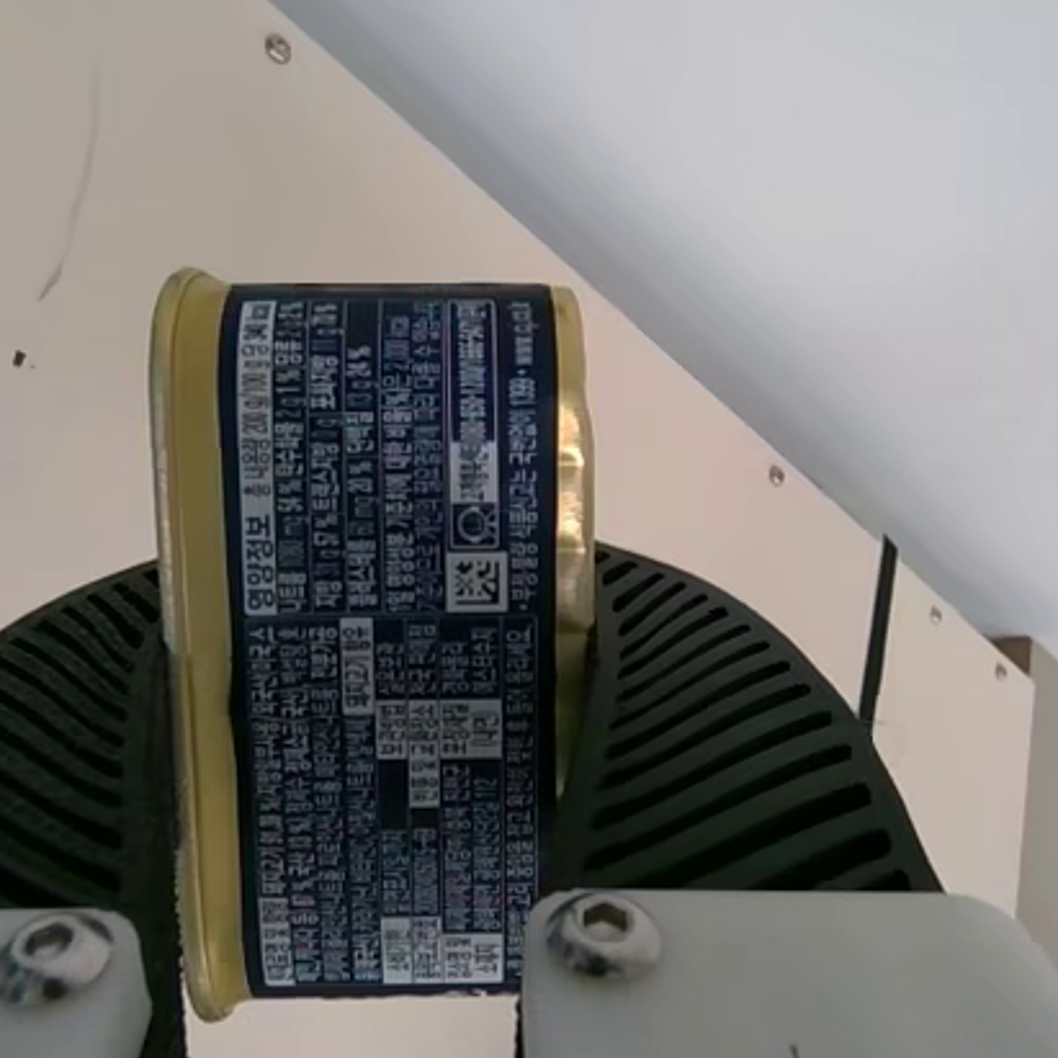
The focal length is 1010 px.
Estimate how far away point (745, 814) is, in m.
0.086
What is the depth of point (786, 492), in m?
0.766
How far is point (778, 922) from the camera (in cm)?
6.8
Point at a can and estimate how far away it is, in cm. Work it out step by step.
Pixel: (371, 454)
Edges: (363, 287), (402, 991)
Span in the image = sqrt((402 - 363)^2 + (991 - 287)^2) = 705 px
True span ≈ 8.1 cm
Depth = focal length * true span / span in the image = 1010 * 8.1 / 705 = 11.6 cm
